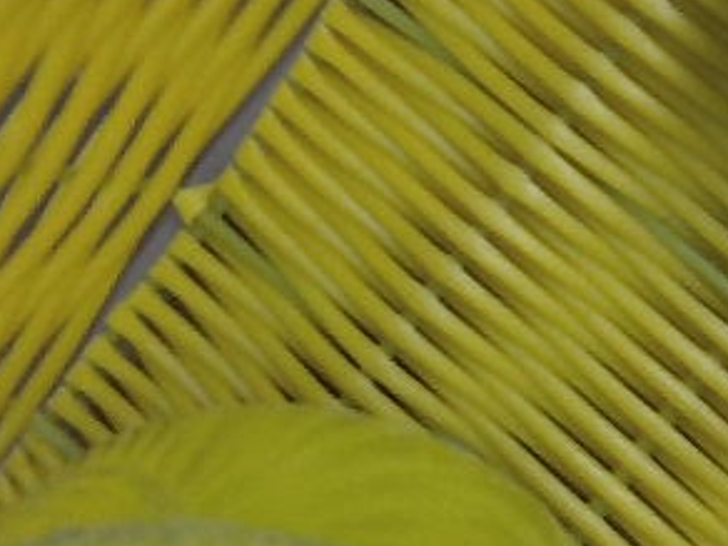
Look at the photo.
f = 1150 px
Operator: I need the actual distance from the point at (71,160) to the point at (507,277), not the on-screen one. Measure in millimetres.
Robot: 63 millimetres
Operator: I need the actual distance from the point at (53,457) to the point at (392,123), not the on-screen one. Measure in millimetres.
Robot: 78 millimetres
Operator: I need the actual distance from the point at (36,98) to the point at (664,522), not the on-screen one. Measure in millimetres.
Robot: 104 millimetres
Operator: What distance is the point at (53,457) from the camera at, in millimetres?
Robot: Approximately 192 millimetres.
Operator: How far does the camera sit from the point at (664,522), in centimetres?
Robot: About 16.3 centimetres from the camera.
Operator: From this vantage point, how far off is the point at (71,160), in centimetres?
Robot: The depth is 16.4 centimetres.
